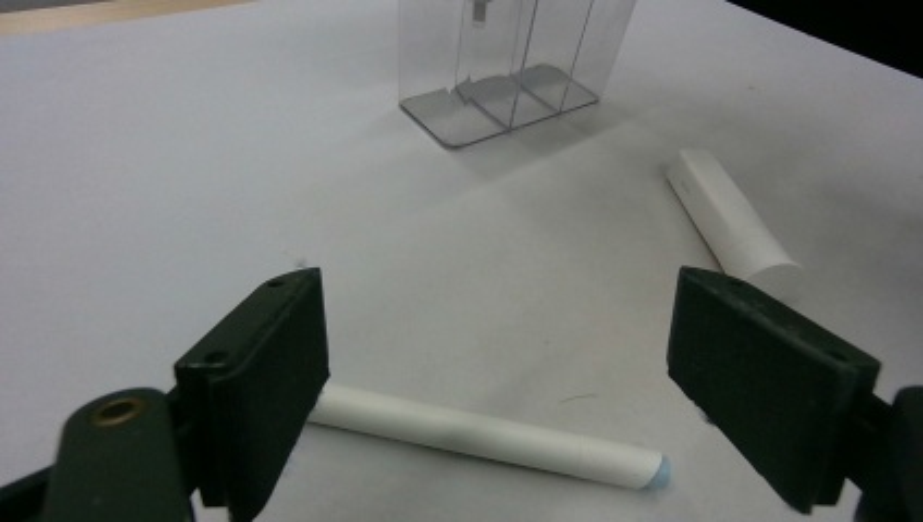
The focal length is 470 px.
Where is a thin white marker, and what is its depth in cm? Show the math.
Pixel: (490, 442)
Endpoints: (485, 457), (493, 419)
Size in pixels = √((493 - 485)² + (457 - 419)²) = 39 px
Physical size ≈ 1.2 cm
Distance = focal length · physical size / size in pixels = 470 · 1.2 / 39 = 14.5 cm
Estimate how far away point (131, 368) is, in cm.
15.9
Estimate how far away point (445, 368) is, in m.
0.172
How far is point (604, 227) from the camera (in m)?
0.233
